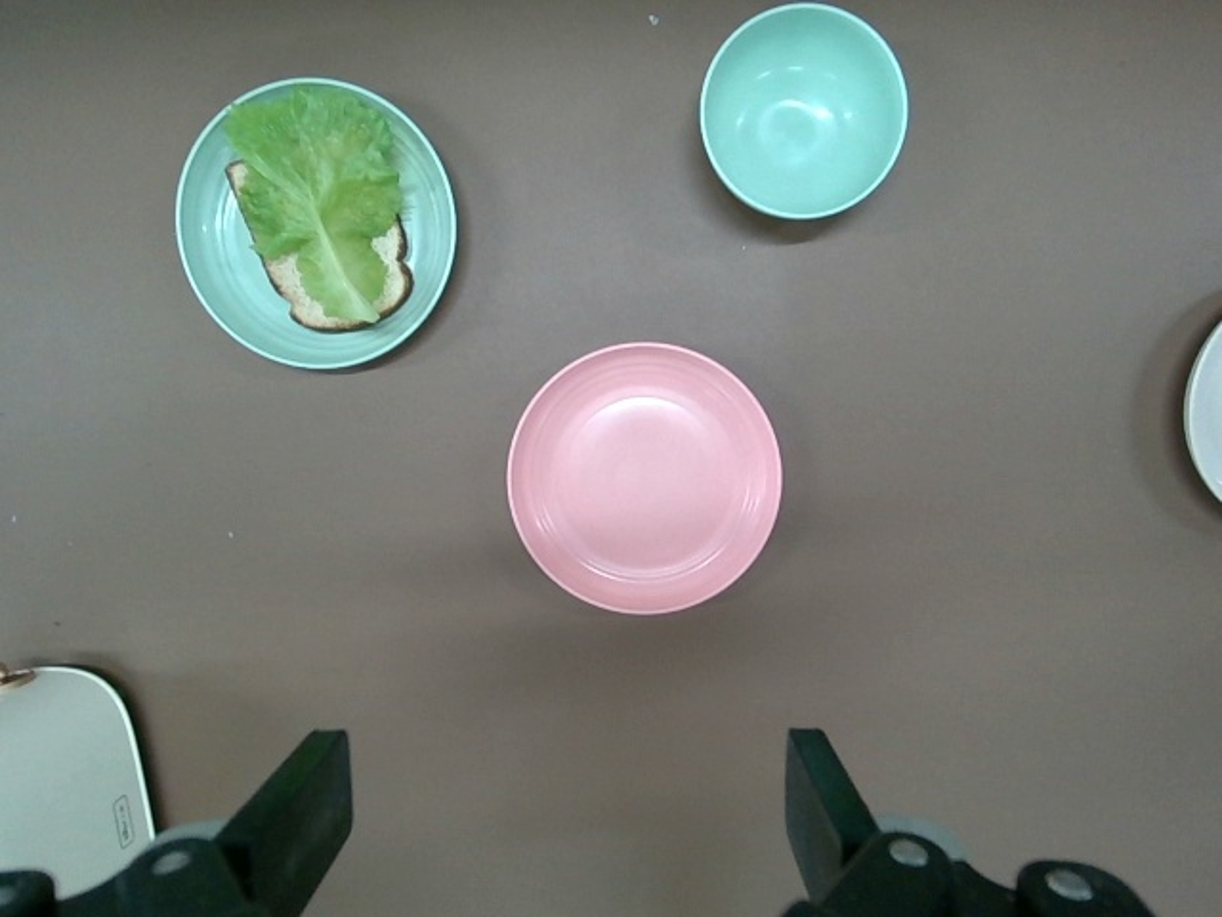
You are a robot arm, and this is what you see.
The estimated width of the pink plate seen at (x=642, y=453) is 197 millimeters.
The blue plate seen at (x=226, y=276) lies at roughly 537 millimeters from the camera.
